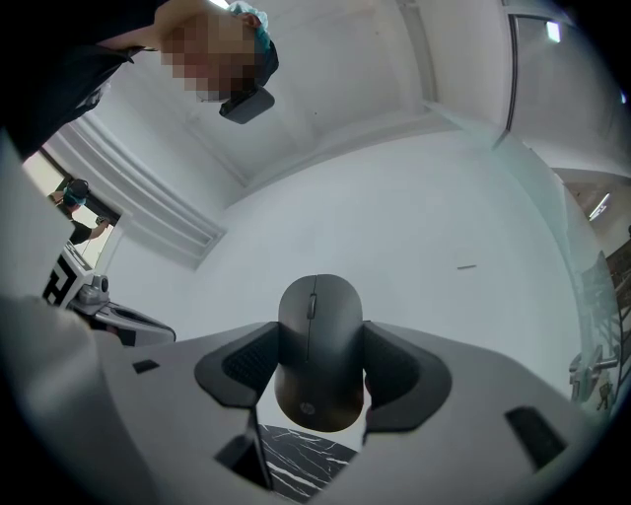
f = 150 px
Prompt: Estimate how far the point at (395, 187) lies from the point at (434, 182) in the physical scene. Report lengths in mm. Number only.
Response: 212

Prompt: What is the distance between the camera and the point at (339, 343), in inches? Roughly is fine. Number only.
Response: 3

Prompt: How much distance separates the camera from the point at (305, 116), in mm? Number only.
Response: 1431

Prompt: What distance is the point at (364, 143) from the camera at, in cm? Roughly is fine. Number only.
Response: 131

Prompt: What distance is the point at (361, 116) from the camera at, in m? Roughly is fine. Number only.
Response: 1.40

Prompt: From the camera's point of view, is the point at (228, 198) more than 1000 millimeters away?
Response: yep

